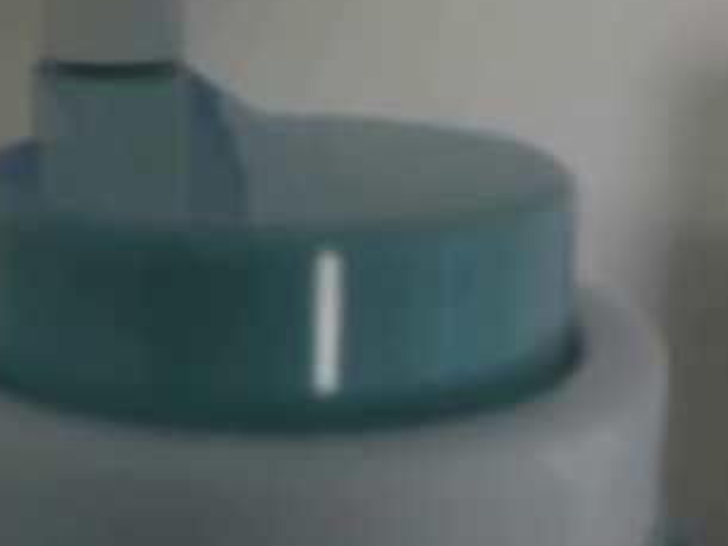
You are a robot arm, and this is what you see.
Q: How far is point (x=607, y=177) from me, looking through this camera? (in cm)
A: 27.2
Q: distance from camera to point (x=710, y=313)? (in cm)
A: 27.3
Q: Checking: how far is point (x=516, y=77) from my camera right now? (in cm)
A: 27.5
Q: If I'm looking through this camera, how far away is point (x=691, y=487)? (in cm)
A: 27.6
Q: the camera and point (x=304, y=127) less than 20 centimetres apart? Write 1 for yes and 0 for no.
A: 0
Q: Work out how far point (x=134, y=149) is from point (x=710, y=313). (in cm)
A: 11.2
